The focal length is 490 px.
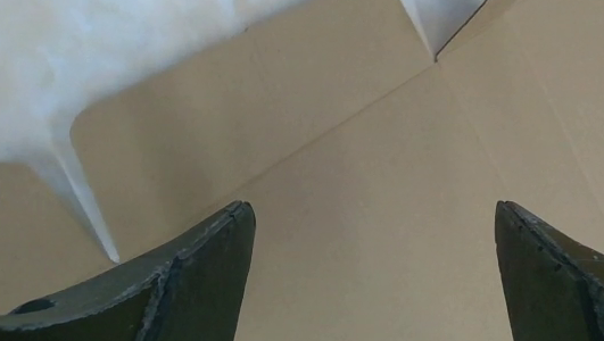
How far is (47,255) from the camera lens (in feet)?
0.650

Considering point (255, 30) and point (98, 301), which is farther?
point (255, 30)

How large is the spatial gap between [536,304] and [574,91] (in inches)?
9.59

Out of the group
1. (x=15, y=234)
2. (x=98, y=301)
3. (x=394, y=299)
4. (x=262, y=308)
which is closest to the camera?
(x=98, y=301)

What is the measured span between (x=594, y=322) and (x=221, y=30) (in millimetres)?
192

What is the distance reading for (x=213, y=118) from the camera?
0.725 feet

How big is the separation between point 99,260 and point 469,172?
183 millimetres

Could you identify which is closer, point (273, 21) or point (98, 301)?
point (98, 301)

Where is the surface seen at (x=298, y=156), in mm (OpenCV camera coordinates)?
(-1, -7, 232)

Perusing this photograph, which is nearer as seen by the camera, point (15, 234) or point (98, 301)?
point (98, 301)

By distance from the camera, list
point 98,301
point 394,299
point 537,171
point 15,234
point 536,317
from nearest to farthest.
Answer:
point 98,301, point 536,317, point 15,234, point 394,299, point 537,171

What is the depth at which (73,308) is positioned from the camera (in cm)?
7.7

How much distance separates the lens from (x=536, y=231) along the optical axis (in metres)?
0.107

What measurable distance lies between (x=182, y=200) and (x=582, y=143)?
246 mm

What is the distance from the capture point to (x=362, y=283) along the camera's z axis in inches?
9.37

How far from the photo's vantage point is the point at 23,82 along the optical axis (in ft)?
0.654

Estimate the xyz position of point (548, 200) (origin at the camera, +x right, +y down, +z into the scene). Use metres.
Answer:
(0.150, 0.019, 0.282)

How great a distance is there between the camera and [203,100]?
0.722ft

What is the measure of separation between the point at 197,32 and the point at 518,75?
0.186 meters

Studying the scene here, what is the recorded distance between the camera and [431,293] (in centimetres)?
25.0

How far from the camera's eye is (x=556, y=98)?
291 millimetres

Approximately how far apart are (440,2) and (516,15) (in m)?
0.057

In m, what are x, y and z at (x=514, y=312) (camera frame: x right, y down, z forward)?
(0.054, 0.036, 0.120)
